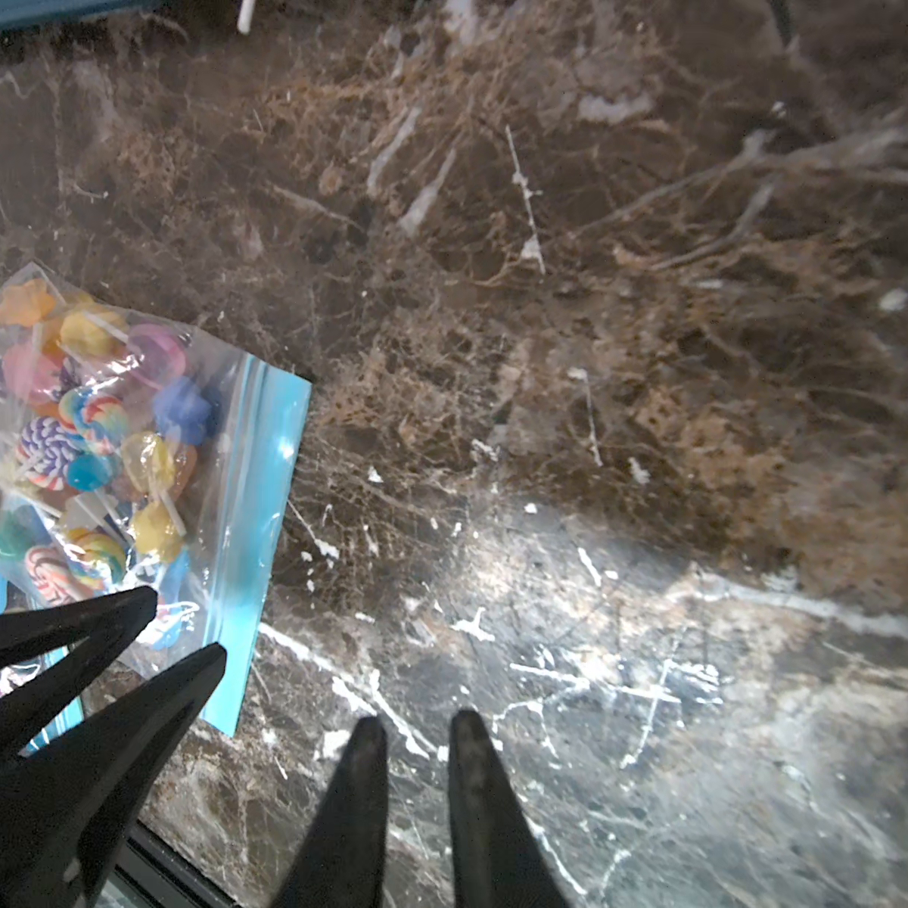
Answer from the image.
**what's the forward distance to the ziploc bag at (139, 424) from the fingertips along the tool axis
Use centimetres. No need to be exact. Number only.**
11

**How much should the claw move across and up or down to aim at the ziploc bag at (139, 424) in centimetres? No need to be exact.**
left 11; up 1

